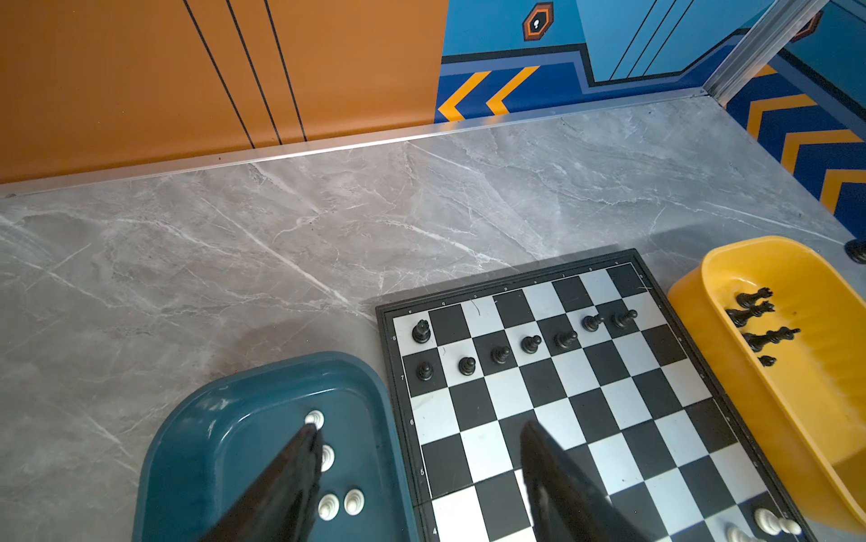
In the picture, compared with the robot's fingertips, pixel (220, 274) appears higher.
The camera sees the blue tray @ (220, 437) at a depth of 25.7 cm.
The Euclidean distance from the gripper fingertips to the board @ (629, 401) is 28.2 cm.
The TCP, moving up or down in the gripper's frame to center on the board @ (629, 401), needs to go 14.7 cm down.
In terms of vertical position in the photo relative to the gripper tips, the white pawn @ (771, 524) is further down.
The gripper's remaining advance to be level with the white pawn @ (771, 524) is 6.8 cm.
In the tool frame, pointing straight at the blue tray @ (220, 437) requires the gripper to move down.
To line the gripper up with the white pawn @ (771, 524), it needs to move 28.4 cm right.
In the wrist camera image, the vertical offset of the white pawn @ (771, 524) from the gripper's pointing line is 19.7 cm down.
